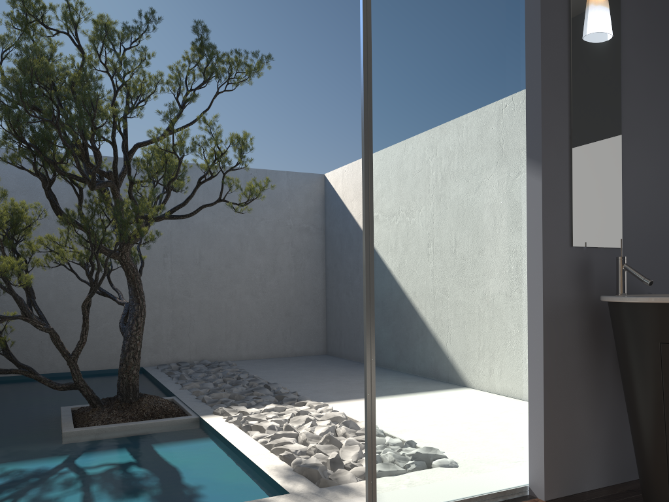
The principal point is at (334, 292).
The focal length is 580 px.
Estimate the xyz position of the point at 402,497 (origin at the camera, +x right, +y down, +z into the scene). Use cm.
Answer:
(30, 89, 253)

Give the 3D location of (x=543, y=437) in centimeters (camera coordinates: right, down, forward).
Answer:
(99, 69, 274)

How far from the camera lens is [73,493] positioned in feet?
10.1

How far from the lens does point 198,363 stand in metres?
7.74

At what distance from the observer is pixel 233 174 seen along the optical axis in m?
8.20

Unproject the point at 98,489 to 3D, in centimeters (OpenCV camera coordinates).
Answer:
(-127, 106, 313)

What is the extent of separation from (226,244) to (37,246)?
136 inches

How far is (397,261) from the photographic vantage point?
251 centimetres

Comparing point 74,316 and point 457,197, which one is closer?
point 457,197

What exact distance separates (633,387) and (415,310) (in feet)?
3.27

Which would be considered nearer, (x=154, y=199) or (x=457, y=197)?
(x=457, y=197)

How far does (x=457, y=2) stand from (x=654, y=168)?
139 cm

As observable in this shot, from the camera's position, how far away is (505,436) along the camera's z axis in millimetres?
2788

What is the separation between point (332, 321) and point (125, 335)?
4.24 metres

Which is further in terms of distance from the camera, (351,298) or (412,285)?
(351,298)

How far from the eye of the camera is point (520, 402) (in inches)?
111

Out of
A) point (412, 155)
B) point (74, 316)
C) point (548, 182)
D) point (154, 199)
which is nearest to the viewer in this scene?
point (412, 155)

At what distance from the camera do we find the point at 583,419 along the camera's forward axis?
2855 millimetres

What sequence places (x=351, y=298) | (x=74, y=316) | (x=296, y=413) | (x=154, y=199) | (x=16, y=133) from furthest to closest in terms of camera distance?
(x=351, y=298) > (x=74, y=316) > (x=154, y=199) > (x=296, y=413) > (x=16, y=133)

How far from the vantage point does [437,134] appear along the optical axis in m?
2.60

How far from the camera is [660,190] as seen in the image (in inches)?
122

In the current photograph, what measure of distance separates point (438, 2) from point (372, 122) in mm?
674

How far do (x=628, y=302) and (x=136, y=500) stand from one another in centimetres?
253
